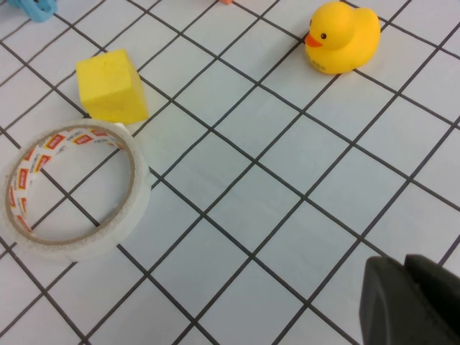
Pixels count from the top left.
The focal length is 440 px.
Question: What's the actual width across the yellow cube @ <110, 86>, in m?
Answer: About 0.044 m.

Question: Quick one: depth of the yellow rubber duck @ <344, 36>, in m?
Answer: About 0.270 m.

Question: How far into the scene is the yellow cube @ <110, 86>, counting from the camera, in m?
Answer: About 0.273 m.

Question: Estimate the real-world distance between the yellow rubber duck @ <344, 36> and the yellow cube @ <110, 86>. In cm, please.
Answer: About 14.8 cm.

